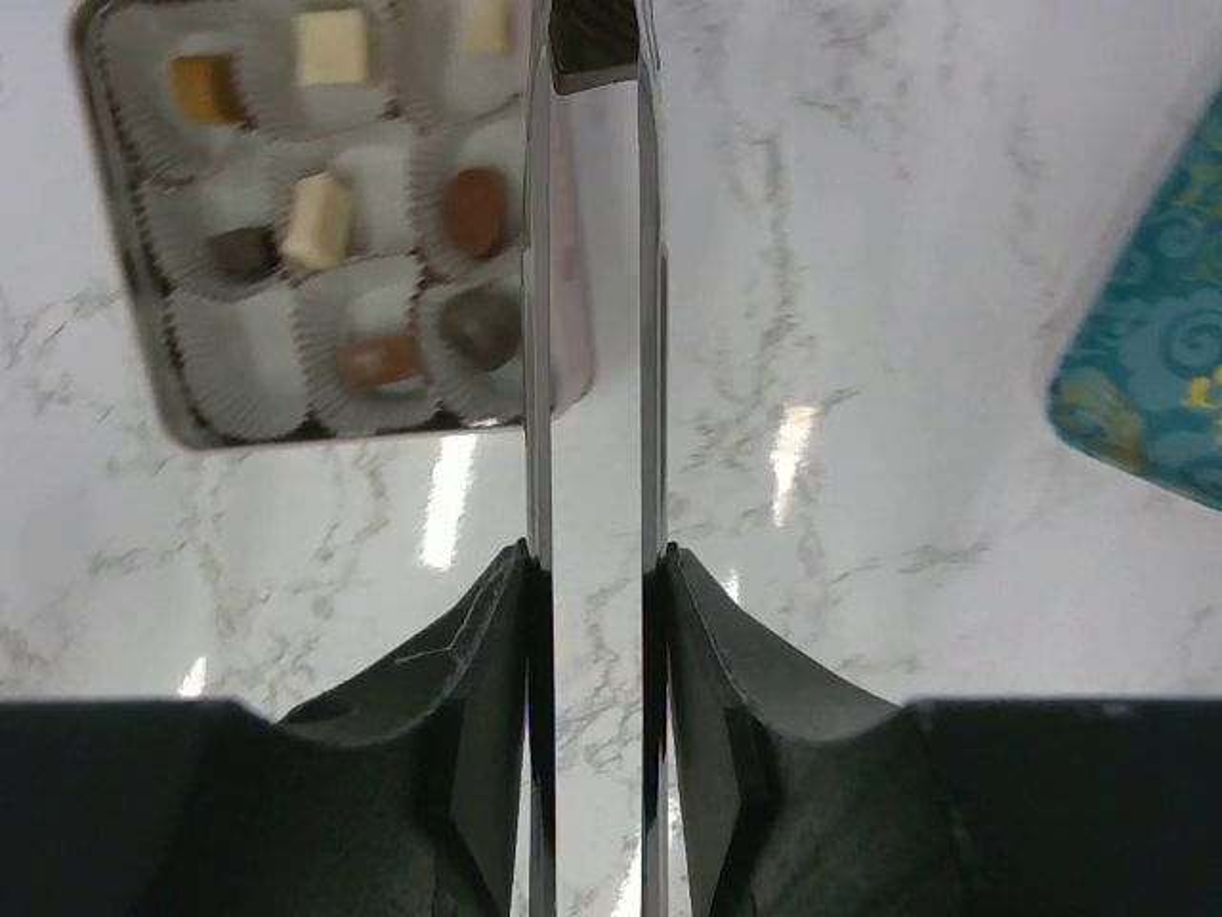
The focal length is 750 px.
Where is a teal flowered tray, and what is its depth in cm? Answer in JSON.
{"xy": [1135, 396], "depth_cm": 30.1}
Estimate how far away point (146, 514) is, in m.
0.40
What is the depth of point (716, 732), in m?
0.08
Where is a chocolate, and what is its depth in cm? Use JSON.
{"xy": [482, 319], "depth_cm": 31.2}
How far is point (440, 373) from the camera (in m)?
0.32
